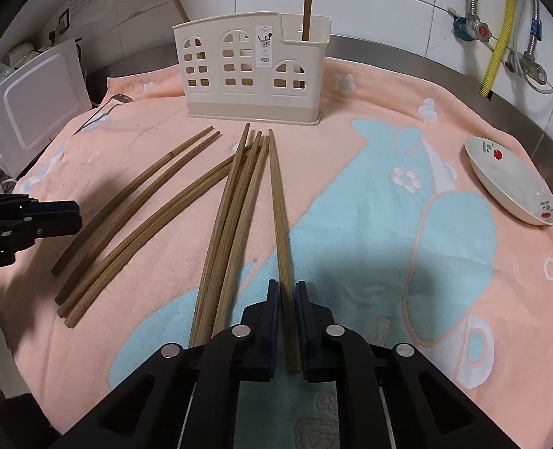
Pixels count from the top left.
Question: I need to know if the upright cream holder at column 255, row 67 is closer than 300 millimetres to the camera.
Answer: Yes

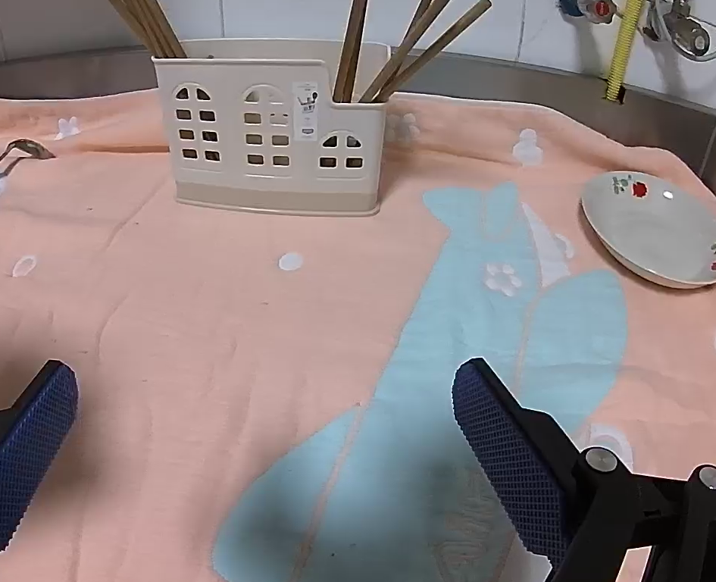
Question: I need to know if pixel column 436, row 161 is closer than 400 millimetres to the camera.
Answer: No

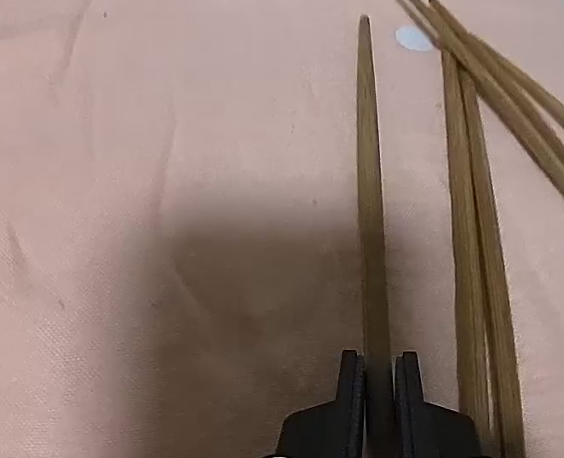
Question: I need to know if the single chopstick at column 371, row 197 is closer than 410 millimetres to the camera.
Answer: Yes

